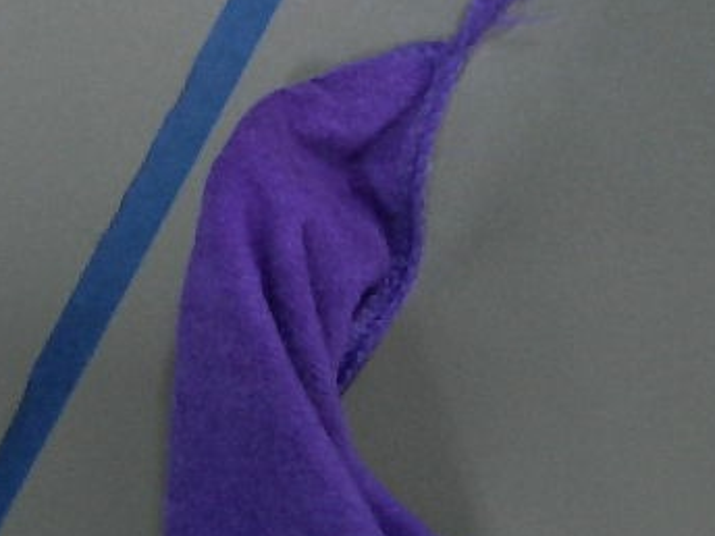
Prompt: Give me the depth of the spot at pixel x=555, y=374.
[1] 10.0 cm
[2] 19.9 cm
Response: 2

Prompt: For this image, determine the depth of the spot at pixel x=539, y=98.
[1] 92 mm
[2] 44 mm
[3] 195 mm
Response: 3

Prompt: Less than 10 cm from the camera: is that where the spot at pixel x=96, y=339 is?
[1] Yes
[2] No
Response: 2

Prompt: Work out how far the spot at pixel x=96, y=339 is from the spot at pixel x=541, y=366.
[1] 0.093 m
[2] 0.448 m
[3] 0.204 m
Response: 1

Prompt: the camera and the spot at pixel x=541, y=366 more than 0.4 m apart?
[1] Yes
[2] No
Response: 2

